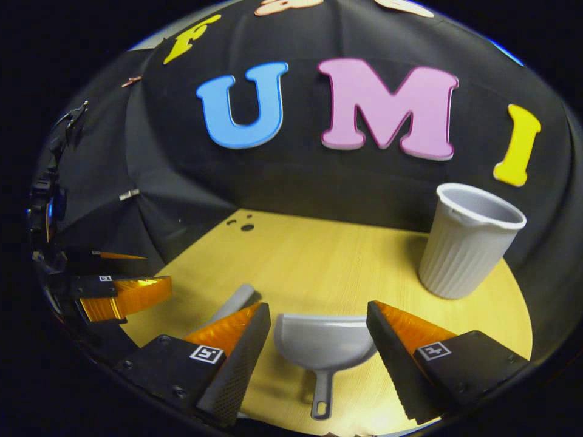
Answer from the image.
Pixel (433, 331) sits 7cm from the camera.
Pixel (433, 331) lies at a distance from pixel (304, 80) of about 57cm.
Checking pixel (248, 127) against pixel (304, 80), the farther from the camera turns out to be pixel (248, 127).
